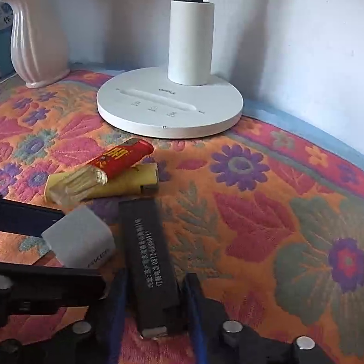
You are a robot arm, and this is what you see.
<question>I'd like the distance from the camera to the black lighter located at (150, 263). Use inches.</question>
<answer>5 inches</answer>
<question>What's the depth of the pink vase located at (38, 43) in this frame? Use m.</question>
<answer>0.25 meters</answer>
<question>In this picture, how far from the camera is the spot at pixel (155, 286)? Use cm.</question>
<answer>11 centimeters</answer>
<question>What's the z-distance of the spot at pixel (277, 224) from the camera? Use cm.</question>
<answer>15 centimeters</answer>
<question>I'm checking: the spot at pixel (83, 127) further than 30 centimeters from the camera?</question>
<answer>no</answer>
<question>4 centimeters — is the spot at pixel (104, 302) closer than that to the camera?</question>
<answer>no</answer>
